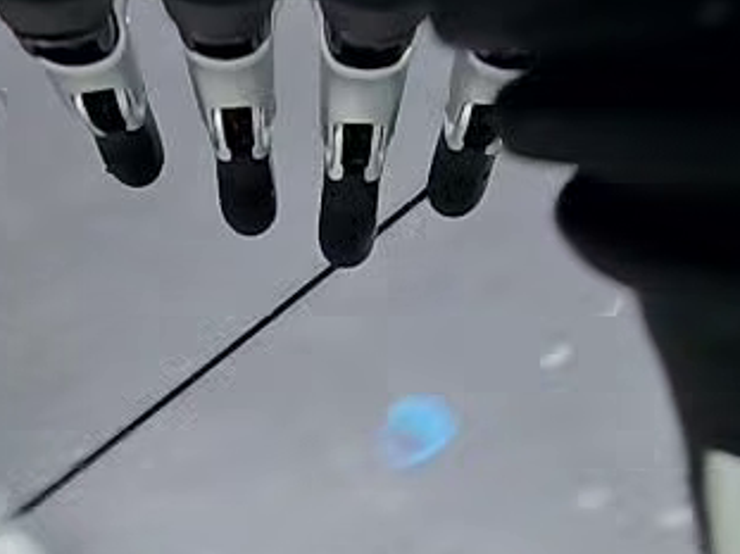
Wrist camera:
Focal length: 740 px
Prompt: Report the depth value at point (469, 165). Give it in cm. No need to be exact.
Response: approx. 19 centimetres

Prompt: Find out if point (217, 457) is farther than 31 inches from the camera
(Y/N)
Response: N

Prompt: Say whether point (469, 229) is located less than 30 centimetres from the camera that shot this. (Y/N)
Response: N

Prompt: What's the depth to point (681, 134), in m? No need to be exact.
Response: approx. 0.06 metres

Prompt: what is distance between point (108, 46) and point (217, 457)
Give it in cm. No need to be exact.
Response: approx. 40 centimetres

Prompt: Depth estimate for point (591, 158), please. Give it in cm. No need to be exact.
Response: approx. 7 centimetres

